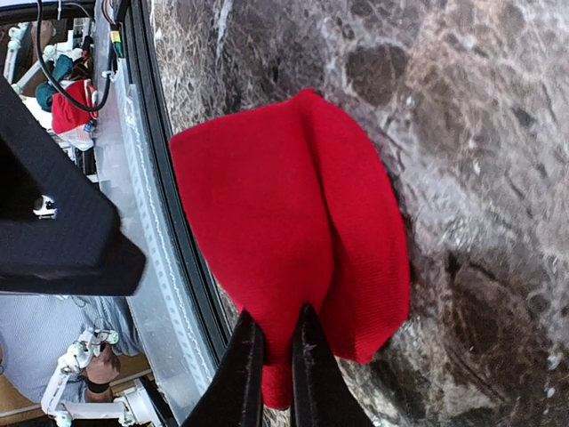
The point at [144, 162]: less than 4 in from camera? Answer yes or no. no
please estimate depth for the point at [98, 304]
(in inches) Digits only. 32.3
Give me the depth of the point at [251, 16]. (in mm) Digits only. 95
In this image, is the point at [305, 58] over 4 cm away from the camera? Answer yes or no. yes
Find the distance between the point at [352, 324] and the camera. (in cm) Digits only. 7.4
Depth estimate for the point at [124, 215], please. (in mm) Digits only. 349
